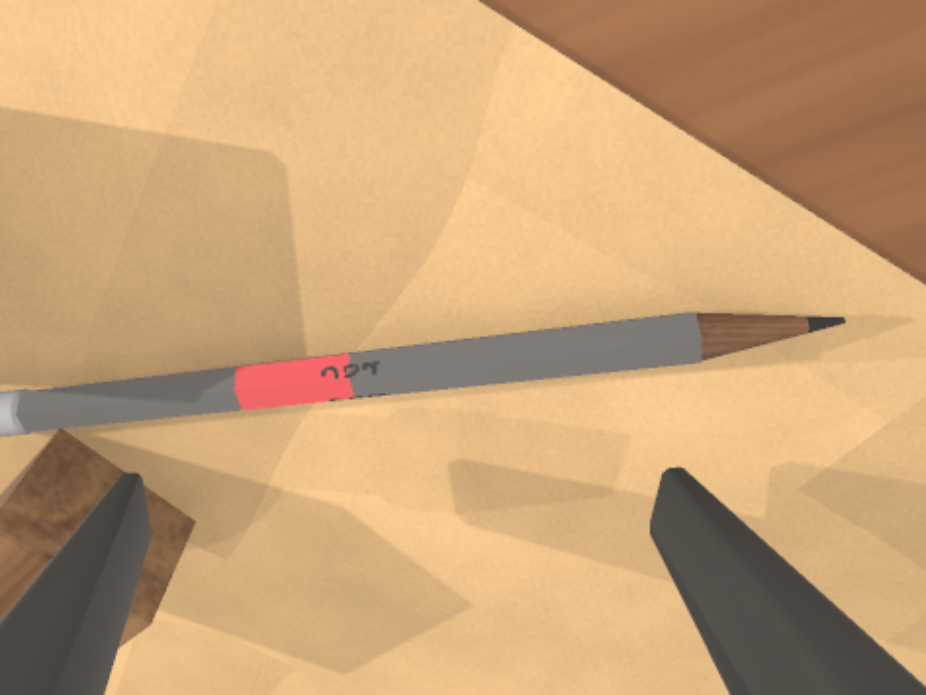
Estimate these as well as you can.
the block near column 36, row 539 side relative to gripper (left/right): Left
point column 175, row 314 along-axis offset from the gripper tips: 0.02 meters
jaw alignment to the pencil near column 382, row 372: Left: 0.00 meters and up: 0.02 meters
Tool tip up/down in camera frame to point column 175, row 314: Up
